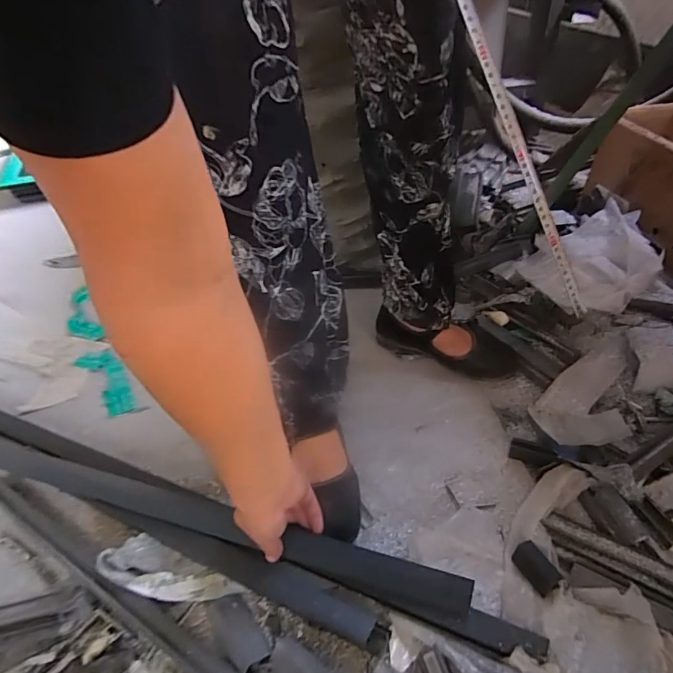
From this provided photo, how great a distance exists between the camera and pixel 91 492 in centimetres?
66.7

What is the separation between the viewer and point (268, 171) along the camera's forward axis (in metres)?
0.394

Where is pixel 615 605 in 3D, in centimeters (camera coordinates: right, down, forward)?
(29.5, 28.5, 42.9)

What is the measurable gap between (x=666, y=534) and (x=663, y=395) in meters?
0.222

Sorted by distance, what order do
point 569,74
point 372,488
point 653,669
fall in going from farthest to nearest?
point 569,74, point 372,488, point 653,669

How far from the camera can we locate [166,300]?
271mm

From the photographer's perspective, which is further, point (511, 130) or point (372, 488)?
point (372, 488)

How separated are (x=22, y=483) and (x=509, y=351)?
2.433 feet

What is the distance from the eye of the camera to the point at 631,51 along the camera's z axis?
1099 millimetres

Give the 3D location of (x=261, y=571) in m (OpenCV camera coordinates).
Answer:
(-0.083, 0.277, 0.539)

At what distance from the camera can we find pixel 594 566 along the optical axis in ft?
1.540

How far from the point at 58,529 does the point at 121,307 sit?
1.668 feet

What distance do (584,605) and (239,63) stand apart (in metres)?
0.603

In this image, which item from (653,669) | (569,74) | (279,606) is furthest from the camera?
(569,74)

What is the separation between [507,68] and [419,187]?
3.161ft

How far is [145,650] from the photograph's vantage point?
501mm

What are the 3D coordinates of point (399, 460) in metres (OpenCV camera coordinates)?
(0.097, 0.183, 0.651)

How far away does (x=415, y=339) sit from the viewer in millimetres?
779

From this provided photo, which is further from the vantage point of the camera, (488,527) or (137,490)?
(137,490)

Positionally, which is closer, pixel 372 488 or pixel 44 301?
pixel 372 488

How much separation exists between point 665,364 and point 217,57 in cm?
66.9

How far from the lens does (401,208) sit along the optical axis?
62.7 centimetres

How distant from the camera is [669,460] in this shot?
548mm
